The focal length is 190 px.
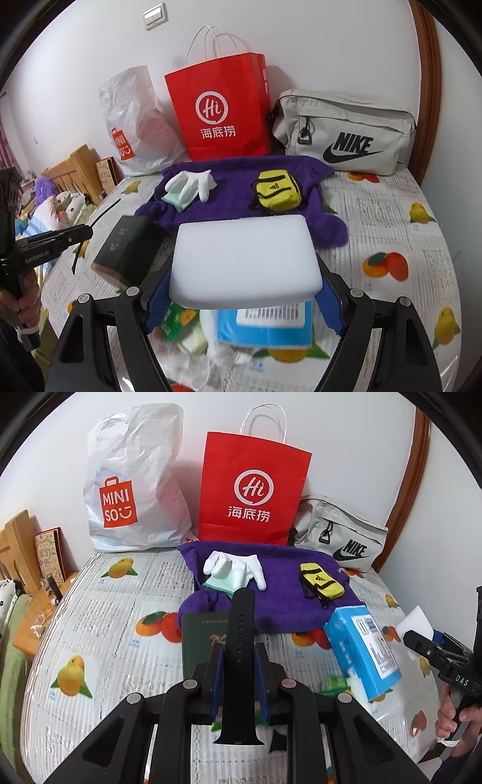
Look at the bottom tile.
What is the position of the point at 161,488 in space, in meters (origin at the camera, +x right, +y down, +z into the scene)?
(-0.138, -0.205, 0.269)

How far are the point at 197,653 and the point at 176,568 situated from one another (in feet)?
0.76

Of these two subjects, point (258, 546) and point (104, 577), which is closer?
point (104, 577)

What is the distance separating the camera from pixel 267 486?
340 millimetres

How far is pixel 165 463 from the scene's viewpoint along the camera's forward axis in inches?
9.44

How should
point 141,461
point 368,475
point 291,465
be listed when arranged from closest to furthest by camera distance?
point 141,461 < point 291,465 < point 368,475

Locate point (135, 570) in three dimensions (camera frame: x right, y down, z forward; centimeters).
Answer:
(-20.7, -6.2, 32.6)

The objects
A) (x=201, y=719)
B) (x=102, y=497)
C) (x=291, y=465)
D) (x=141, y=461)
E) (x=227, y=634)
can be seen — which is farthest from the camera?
(x=291, y=465)

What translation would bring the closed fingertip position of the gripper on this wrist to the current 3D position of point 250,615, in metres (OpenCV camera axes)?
(0.010, -0.024, 0.008)

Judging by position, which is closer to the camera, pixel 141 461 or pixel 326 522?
pixel 141 461

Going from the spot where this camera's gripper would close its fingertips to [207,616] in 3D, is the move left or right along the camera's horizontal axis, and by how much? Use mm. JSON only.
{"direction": "left", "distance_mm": 35}

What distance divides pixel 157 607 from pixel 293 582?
0.27 m

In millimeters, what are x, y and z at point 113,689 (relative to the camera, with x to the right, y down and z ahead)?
(-157, 111, 175)

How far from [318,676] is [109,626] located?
32.9 cm

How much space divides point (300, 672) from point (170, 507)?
1.229ft

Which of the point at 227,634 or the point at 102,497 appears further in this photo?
the point at 102,497

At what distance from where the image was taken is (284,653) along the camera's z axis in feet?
0.87

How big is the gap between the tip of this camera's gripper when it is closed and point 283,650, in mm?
159

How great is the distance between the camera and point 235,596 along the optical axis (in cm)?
15.3

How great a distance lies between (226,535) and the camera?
1.406ft

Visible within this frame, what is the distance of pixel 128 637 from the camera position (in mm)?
233

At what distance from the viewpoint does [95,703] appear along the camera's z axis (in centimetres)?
15.3

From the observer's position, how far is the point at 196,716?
6.5cm

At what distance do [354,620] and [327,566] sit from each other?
0.659 feet

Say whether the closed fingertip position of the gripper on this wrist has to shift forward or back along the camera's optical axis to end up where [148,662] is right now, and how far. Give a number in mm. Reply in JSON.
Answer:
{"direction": "forward", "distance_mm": 85}

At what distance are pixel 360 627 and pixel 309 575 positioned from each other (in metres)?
0.16

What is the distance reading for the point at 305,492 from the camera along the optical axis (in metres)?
0.46
